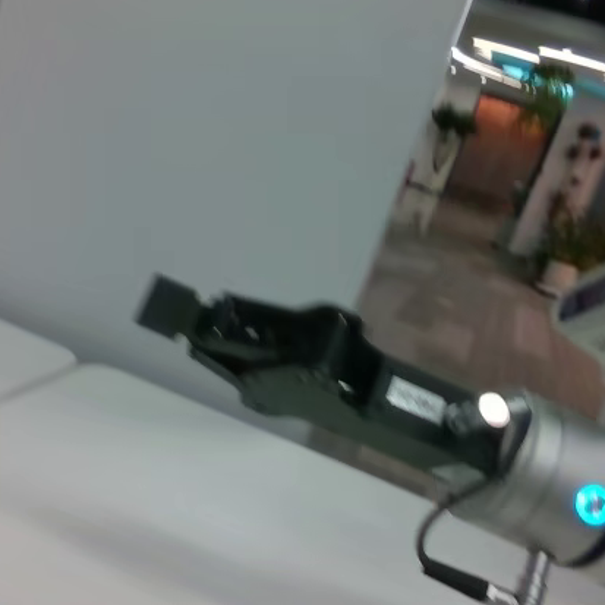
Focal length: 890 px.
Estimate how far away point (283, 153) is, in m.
0.736
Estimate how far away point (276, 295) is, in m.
0.756
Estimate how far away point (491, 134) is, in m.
5.000
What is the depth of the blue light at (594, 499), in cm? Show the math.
Physical size ≈ 1.7 cm
Edges: (594, 484), (594, 526)
Size in pixels = 526 − 484 = 42 px
Distance = focal length × physical size ÷ size in pixels = 890 × 1.7 ÷ 42 = 36.0 cm
